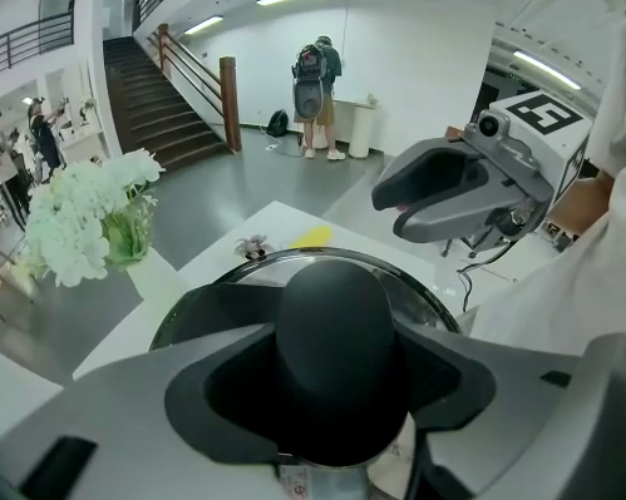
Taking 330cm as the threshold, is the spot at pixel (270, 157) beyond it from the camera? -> No.
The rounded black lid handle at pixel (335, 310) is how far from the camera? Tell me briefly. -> Around 10.1cm.
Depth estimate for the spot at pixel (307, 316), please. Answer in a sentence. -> The spot at pixel (307, 316) sits about 10.1cm away.
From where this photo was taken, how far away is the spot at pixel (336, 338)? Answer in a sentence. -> Its depth is about 9.3cm.
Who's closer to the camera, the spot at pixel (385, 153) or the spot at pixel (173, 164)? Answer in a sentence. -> The spot at pixel (173, 164) is closer to the camera.
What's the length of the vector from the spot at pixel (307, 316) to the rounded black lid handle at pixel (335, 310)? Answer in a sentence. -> My estimate is 1.5cm.
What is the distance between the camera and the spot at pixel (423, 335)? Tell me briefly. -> Somewhere near 8.4cm.
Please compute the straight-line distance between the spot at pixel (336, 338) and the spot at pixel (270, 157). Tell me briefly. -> Roughly 268.7cm.
